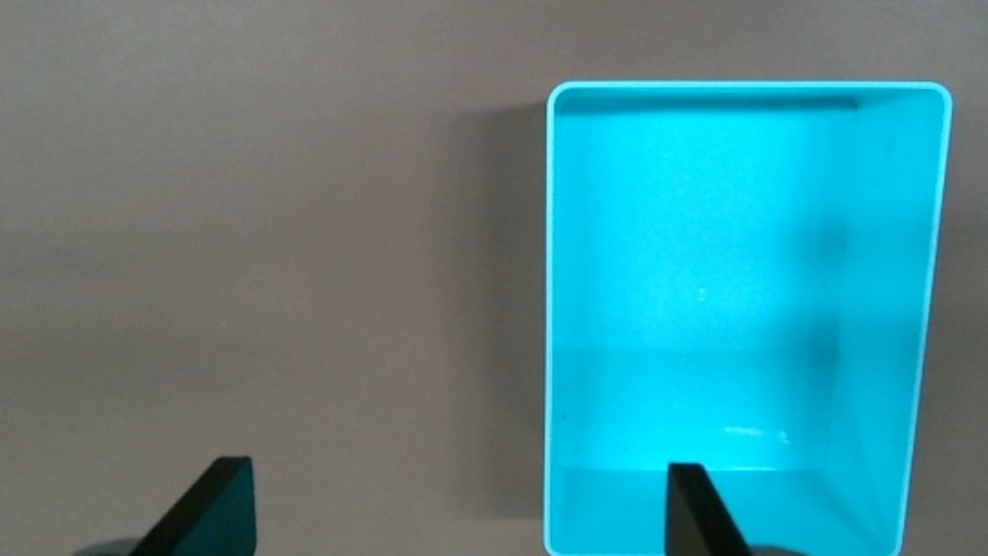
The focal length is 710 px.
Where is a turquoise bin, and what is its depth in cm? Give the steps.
Position in the image: (740, 242)
Edge pixels: (548, 320), (927, 322)
Size in the image = √((927 − 548)² + (322 − 320)²) = 379 px
True size ≈ 25.7 cm
Depth = focal length × true size ÷ size in the image = 710 × 25.7 ÷ 379 = 48.1 cm
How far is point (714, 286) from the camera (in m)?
0.538
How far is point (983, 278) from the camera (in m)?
0.530
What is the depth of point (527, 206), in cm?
53.0
